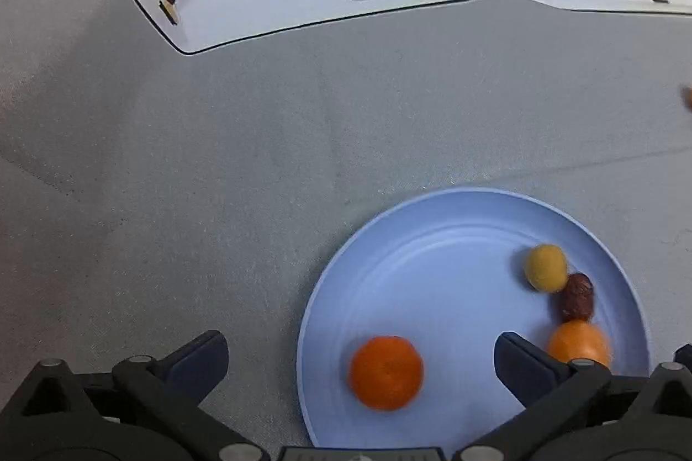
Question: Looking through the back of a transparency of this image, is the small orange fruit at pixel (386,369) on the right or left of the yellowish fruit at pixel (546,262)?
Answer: right

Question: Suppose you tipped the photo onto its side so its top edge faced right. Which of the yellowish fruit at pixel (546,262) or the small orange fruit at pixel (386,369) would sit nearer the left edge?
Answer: the small orange fruit

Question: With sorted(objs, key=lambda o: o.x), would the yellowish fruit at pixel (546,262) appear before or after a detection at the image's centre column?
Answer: after

